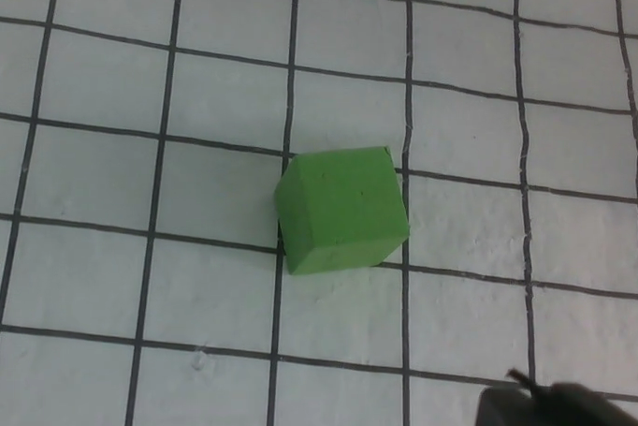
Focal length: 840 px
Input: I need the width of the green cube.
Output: 45 millimeters
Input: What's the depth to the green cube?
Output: 281 millimeters
